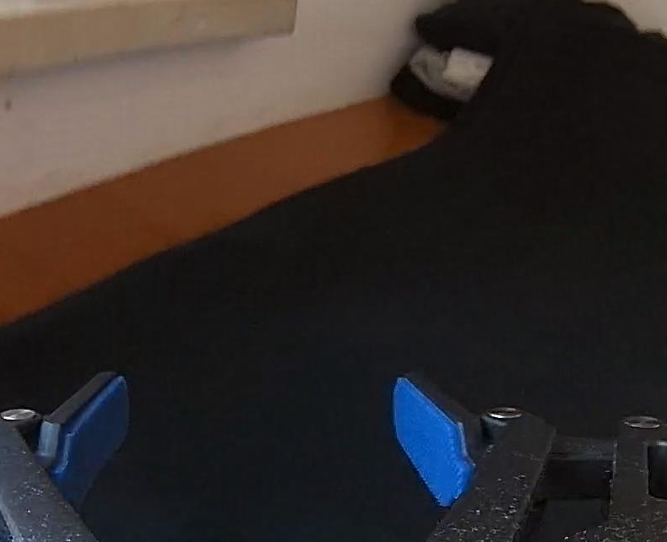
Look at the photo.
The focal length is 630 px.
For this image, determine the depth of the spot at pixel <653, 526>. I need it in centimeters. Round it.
7 centimeters.
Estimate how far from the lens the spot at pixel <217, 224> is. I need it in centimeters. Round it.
35 centimeters.
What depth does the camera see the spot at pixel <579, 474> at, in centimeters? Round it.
9 centimeters.
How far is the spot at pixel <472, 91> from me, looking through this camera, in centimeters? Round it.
58 centimeters.
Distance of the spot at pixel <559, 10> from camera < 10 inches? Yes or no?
No.
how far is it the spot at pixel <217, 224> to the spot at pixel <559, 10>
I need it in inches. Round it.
19 inches.
